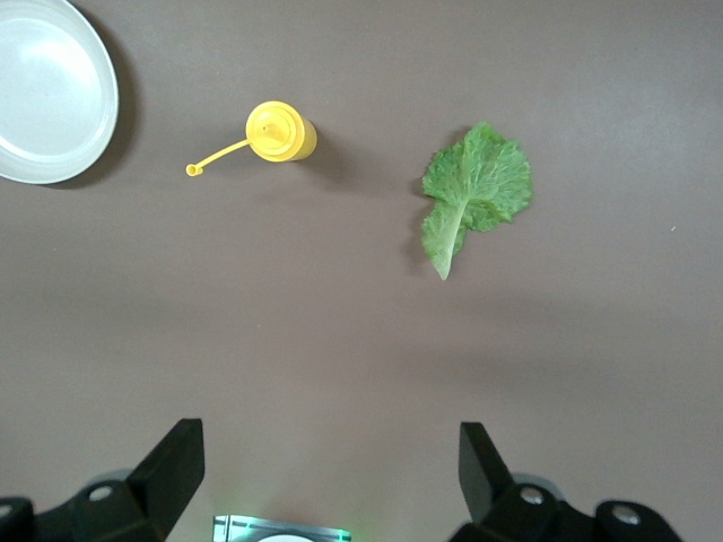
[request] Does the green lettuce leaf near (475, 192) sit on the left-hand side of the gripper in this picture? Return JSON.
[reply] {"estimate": false}
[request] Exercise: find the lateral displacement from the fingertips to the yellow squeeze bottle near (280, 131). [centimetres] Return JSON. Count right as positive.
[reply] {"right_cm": -5.3}
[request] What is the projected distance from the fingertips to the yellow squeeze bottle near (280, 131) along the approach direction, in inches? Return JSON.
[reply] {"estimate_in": 7.9}
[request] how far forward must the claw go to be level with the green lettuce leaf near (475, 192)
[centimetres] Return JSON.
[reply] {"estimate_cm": 33.6}
